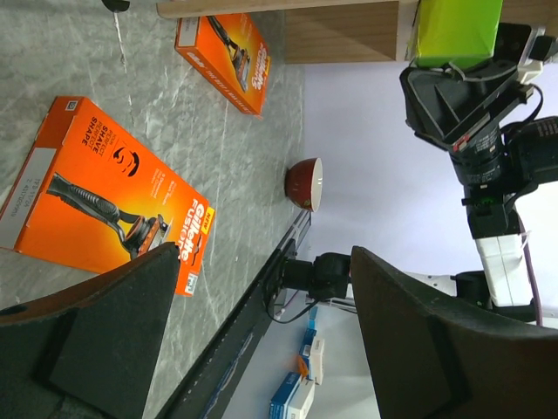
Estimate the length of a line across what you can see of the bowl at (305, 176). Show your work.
Physical size ≈ 9.8 cm
Opposite edges: (303, 161), (303, 208)
Apparent size = 208 - 161 = 47 px
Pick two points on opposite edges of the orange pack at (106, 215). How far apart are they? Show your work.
Physical size ≈ 9.8 cm
Opposite edges: (92, 271), (129, 134)
Apparent size = √((129 - 92)² + (271 - 134)²) = 142 px
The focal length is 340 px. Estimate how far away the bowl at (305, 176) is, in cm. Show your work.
Depth = focal length · physical size / apparent size = 340 · 9.8 / 47 = 70.9 cm
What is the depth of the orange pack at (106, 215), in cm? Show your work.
Depth = focal length · physical size / apparent size = 340 · 9.8 / 142 = 23.5 cm
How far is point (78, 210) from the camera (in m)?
0.211
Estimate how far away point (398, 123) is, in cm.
80.9
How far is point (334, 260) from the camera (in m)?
0.682
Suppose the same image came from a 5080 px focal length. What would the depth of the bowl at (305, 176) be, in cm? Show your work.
Depth = focal length · physical size / apparent size = 5080 · 9.8 / 47 = 1059.2 cm
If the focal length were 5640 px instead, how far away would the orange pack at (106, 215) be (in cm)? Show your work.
Depth = focal length · physical size / apparent size = 5640 · 9.8 / 142 = 389.2 cm
